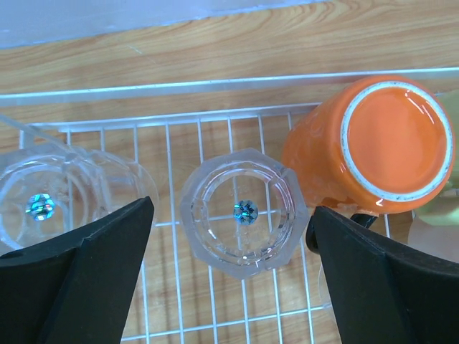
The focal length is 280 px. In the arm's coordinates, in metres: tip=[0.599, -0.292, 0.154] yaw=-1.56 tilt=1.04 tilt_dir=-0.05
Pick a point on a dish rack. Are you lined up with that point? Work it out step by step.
Dish rack: at (185, 302)
Going straight down, the gripper lands at: (221, 213)
Gap right in the picture ≈ -0.031 m
Gap up in the picture ≈ -0.084 m
Picture right, in the arm's axes = (cos(yaw), sin(yaw)) = (cos(-1.56), sin(-1.56)) = (0.011, -1.000)
Picture up, in the arm's axes = (-sin(yaw), cos(yaw)) = (1.000, 0.011)
Move = gap right × picture right + gap up × picture up = -0.031 × (0.011, -1.000) + (-0.084) × (1.000, 0.011) = (-0.084, 0.030) m
Target = tip + move = (0.599, -0.292) + (-0.084, 0.030) = (0.515, -0.262) m
Distance to move = √((-0.084)² + 0.030²) = 0.089 m
Lined up (within 0.02 m)? 0.089 ≥ 0.02, so no
